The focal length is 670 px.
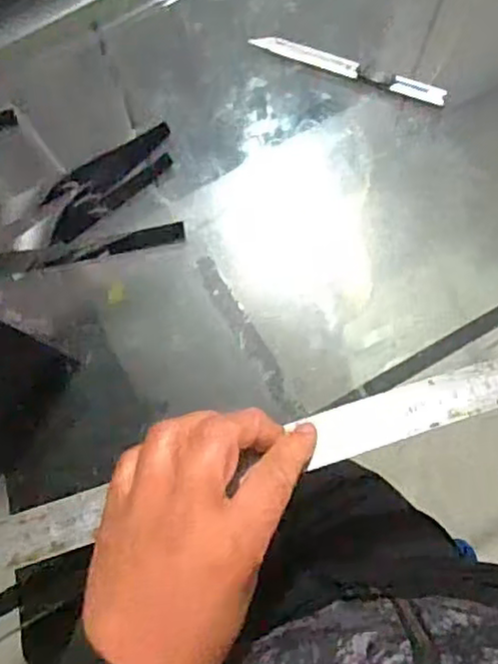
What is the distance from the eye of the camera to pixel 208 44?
492 millimetres

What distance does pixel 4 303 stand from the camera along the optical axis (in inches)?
17.70

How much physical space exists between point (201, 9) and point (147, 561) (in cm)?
38.9

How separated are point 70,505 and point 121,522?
0.07 metres

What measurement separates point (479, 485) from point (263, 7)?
862mm

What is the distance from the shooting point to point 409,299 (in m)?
1.23

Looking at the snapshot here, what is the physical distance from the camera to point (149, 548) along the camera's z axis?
1.026 feet

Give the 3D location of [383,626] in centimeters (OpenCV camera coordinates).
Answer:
(7.4, 16.3, 36.1)

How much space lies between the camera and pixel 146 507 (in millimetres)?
324

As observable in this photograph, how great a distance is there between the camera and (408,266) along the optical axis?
1234 mm

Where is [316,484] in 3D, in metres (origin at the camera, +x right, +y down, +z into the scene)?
(0.059, 0.133, 0.577)

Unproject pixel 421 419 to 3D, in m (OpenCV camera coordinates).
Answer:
(0.097, 0.049, 0.369)

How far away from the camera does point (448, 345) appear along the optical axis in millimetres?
422

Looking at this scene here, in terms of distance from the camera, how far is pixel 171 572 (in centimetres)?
30.5

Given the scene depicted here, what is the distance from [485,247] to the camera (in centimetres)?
123.2

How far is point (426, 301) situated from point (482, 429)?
26.9 cm
